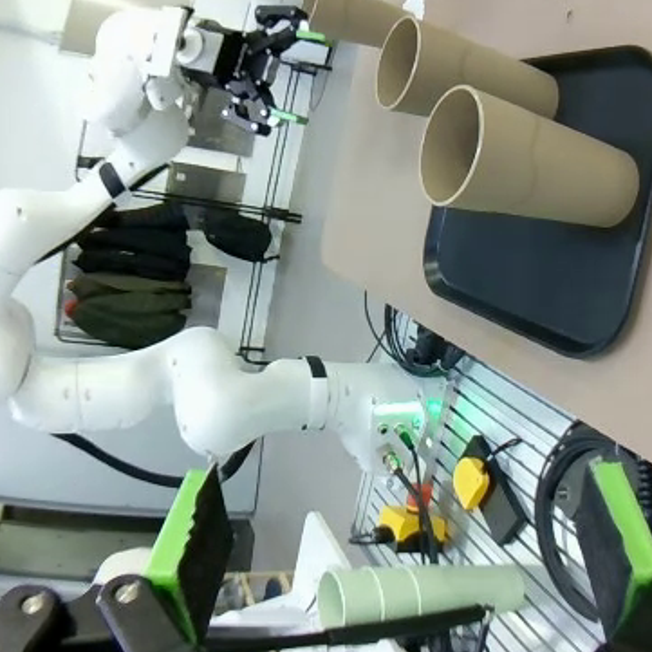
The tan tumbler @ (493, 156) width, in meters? roughly 0.073 m
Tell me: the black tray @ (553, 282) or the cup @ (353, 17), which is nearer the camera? the black tray
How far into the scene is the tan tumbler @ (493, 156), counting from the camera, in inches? roughly 16.3 in
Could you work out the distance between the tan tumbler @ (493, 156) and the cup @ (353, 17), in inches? roughly 21.7 in
